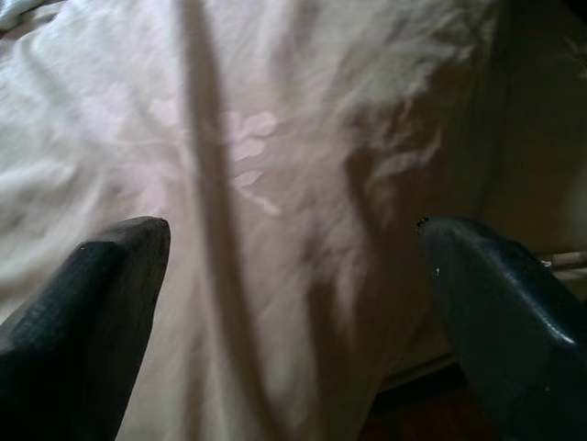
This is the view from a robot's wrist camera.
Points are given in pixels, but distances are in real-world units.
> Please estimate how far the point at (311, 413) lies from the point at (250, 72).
The real-world distance between the point at (311, 413) and the point at (250, 72) is approximately 18.5 centimeters.
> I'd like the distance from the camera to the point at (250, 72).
The point at (250, 72) has a depth from the camera of 22.1 centimeters.
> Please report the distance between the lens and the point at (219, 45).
From the viewpoint of this photo, the point at (219, 45) is 23.8 centimeters away.
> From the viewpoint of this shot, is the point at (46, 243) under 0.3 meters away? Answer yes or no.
yes
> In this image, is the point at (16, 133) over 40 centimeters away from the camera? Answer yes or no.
no
